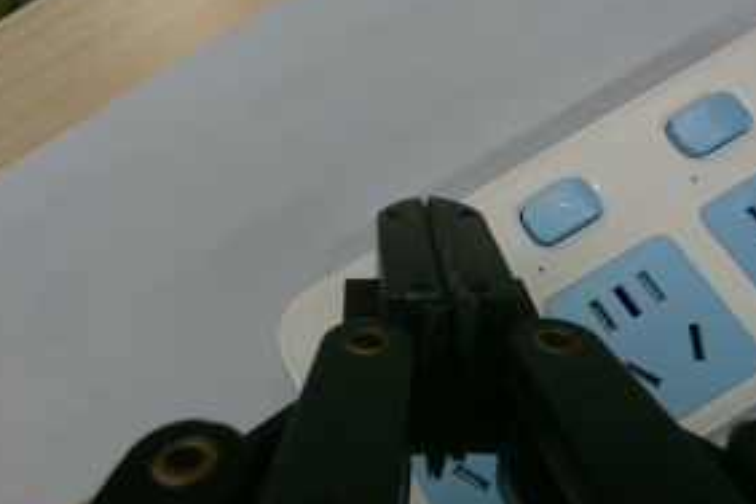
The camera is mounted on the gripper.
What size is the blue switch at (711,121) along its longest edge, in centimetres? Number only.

1.9

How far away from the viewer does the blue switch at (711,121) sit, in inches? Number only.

5.4

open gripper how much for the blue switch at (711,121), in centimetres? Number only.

1.2

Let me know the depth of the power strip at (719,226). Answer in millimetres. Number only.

130

